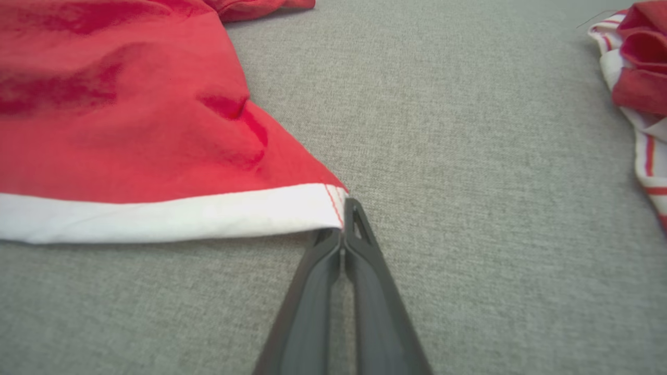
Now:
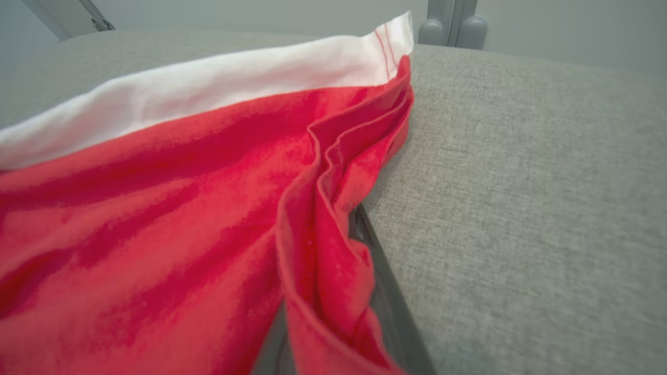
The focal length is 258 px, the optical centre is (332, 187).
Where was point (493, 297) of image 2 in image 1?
[288, 18]
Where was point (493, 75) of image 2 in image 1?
out of view
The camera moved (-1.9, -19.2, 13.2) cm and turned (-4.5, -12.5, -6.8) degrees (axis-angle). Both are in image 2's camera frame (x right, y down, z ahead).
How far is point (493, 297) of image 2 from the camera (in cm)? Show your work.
Match in image 1: (288, 18)
Lens distortion: small
Corrected for the turn = (288, 18) rotated by (4.5, 12.5, 6.8) degrees = (366, -13)
Disparity in y = -13 - 297 = -310 px
Pixels from centre = -13 - 187 = -200 px
Depth = (focal length * move down - pixels from centre * move ahead) / disparity = (258 * (-19.2) - (-200) * 13.2) / (-310) = (-4953.6 - (-2640)) / (-310) = -2313.6 / (-310) = 7.5 cm
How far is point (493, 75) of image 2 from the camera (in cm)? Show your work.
Match in image 1: out of view, so can't triangulate
Depth by eye ≈ 13.6 cm
